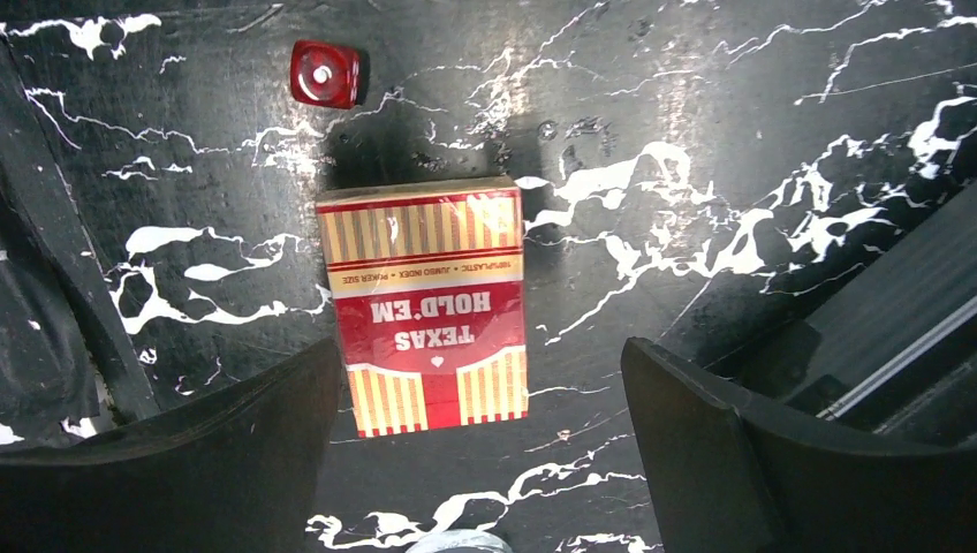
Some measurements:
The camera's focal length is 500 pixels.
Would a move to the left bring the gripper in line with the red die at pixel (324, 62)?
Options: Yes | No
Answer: Yes
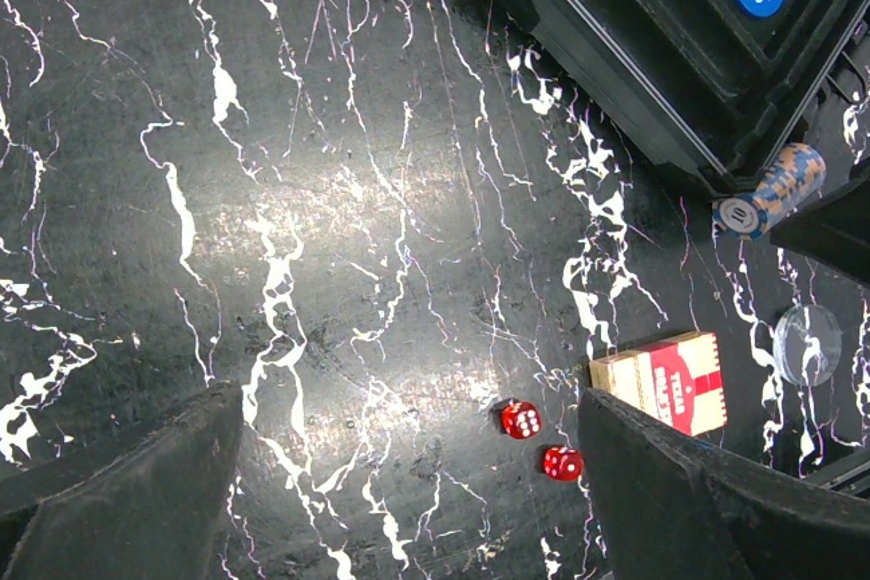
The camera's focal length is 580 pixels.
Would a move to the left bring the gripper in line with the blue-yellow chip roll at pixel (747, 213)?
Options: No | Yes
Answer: No
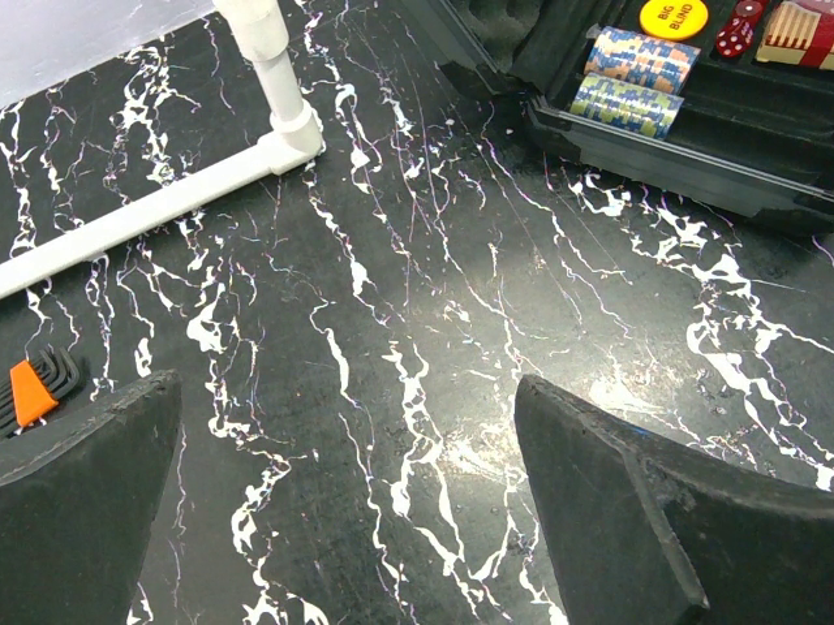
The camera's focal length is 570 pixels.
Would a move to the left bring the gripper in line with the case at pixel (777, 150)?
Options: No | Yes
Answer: No
